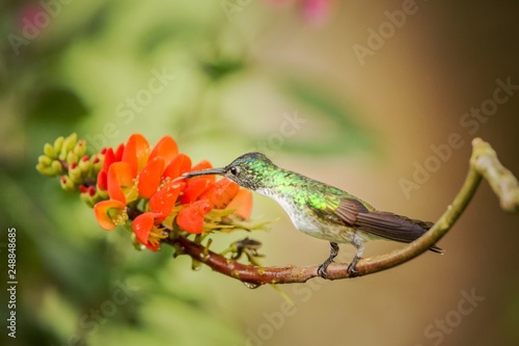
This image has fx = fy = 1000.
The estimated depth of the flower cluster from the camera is 38 cm.
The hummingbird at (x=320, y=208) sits 35 cm from the camera.
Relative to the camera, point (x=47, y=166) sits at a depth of 42 cm.
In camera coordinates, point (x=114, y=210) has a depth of 38 cm.
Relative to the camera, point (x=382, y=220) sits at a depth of 33 cm.
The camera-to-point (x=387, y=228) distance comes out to 33 cm.
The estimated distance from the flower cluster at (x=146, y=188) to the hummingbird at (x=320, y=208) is 7 cm.
